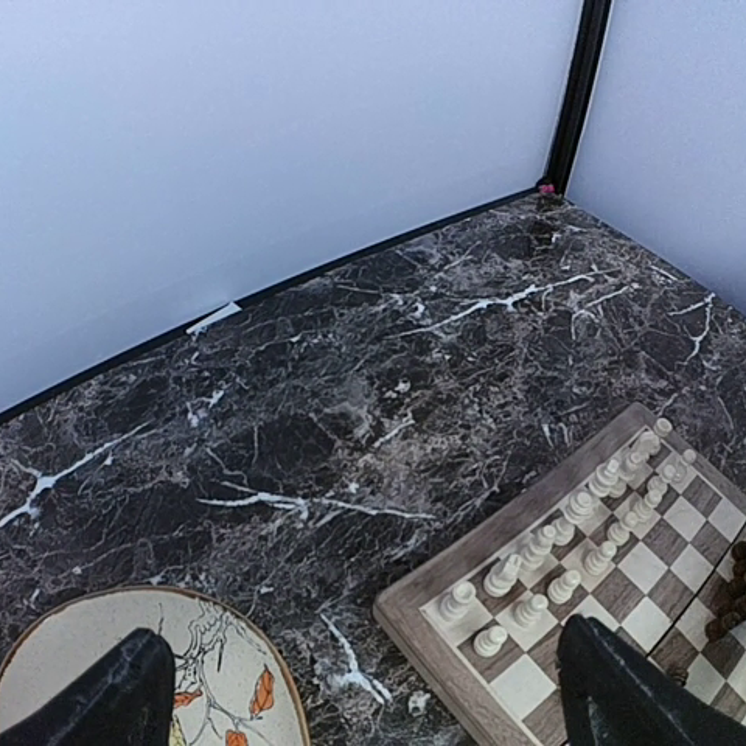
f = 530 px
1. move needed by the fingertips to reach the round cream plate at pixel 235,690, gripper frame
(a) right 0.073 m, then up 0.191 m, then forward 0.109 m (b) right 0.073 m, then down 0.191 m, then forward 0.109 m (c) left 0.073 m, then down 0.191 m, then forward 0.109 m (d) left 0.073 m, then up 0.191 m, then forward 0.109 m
(c) left 0.073 m, then down 0.191 m, then forward 0.109 m
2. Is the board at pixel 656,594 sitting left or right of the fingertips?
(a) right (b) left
(a) right
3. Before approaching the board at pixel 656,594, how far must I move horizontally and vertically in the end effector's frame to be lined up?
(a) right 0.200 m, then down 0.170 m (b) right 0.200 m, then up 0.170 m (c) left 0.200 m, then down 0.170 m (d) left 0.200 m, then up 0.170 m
(a) right 0.200 m, then down 0.170 m
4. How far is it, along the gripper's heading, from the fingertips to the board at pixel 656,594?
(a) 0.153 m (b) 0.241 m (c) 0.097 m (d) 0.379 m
(a) 0.153 m
